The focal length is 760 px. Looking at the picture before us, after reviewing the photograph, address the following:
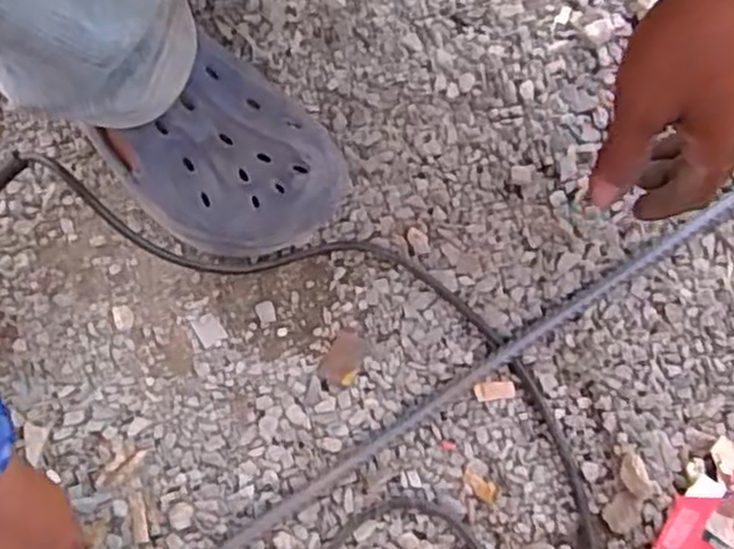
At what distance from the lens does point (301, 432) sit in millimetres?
462

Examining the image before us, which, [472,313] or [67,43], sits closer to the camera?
[67,43]

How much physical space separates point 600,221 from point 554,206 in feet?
0.098

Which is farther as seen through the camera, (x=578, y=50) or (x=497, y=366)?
(x=578, y=50)

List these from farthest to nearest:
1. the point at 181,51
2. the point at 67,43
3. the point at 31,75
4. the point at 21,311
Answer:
the point at 21,311, the point at 181,51, the point at 31,75, the point at 67,43

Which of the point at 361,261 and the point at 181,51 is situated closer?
the point at 181,51

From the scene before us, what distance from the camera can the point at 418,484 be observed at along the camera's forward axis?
45.3 cm

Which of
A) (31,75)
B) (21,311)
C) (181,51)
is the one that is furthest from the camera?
(21,311)

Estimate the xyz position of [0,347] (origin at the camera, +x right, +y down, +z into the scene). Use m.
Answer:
(-0.234, 0.047, 0.478)

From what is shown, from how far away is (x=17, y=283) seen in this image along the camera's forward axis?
0.485 m

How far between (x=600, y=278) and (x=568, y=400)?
0.079 m

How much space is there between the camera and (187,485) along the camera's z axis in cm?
45.8

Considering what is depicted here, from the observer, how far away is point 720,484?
17.30 inches

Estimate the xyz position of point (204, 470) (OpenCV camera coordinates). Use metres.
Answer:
(-0.100, 0.120, 0.460)

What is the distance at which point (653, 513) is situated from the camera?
441 mm

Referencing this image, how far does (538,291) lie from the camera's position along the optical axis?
1.576 ft

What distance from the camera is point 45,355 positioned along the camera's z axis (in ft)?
1.555

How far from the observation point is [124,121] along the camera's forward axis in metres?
0.439

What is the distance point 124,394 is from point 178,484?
0.214 ft

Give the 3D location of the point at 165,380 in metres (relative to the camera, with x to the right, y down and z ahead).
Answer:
(-0.127, 0.067, 0.474)

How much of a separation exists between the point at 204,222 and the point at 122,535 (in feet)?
0.638

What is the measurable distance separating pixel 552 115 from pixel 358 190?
136mm

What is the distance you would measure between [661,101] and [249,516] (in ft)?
1.048
